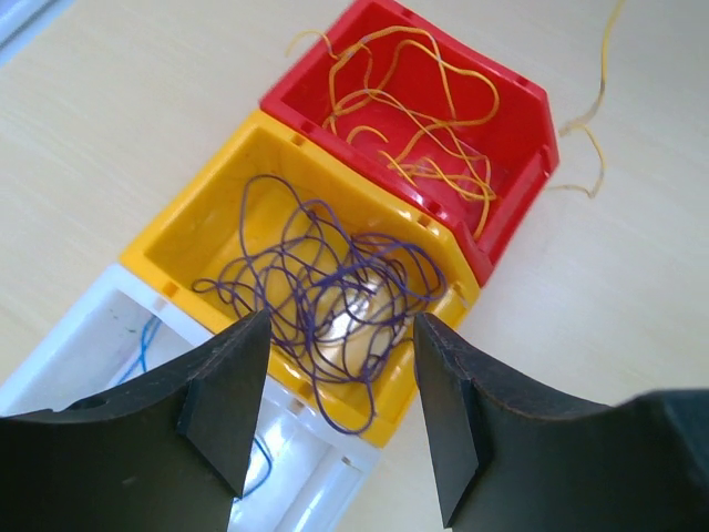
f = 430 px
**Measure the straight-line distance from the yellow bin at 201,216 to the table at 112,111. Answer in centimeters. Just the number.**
15.9

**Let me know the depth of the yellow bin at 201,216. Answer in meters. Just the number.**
0.255

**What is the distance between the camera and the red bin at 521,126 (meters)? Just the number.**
0.301

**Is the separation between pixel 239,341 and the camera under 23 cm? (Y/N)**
Y

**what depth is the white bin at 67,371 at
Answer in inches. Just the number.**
9.0

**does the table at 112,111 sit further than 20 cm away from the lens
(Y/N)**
Y

